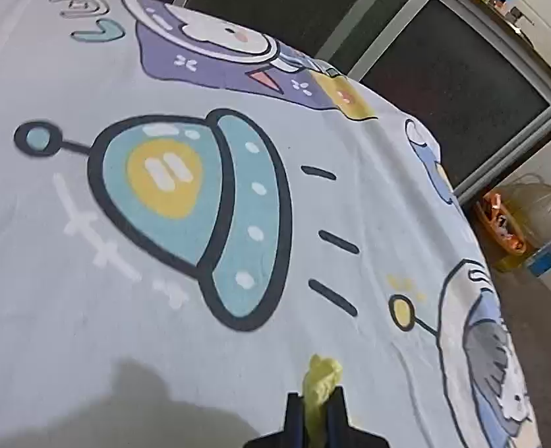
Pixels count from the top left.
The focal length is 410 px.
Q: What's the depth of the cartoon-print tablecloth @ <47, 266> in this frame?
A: 15.8 cm
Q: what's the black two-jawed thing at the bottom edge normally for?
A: gripping and holding objects
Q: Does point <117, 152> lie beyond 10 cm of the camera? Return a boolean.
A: true
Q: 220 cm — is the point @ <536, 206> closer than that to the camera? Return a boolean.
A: true
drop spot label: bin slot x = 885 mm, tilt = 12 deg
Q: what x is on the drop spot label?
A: 885 mm
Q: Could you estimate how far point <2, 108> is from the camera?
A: 19.5 cm
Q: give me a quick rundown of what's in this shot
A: A black gripper holds a small pale yellow lump over a light cloth printed with cartoon space drawings, with dark panels and an orange container off to the right.
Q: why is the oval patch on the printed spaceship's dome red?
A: It isn't red, the oval patch on the dome is yellow.
